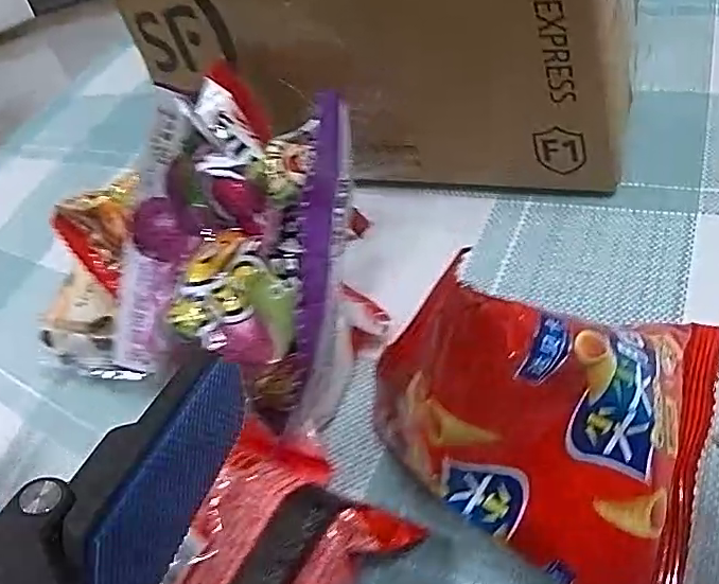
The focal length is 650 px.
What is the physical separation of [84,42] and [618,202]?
2.800 metres

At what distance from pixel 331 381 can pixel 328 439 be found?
0.022m

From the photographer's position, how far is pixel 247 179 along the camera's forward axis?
17.3 cm

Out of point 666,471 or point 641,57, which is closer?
point 666,471

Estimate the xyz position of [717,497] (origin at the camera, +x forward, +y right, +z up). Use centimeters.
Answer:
(15.2, 9.2, -6.0)

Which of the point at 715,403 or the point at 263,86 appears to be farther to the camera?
the point at 263,86

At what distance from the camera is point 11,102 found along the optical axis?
2354mm

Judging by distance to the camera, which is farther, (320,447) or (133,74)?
(133,74)

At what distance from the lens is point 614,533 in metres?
0.138

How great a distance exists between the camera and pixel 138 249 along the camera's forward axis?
0.222 meters

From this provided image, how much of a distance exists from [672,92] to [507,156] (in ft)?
0.318

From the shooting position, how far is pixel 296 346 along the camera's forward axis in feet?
0.569

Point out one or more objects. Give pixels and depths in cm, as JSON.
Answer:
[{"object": "red chip bag", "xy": [553, 444], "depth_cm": 14.1}]

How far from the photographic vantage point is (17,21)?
119.54 inches

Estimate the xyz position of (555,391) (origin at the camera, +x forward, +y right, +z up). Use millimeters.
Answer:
(139, 42, -23)

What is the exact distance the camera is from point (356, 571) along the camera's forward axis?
0.180 metres

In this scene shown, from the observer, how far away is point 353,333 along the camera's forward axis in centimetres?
22.4

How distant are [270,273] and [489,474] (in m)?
0.074
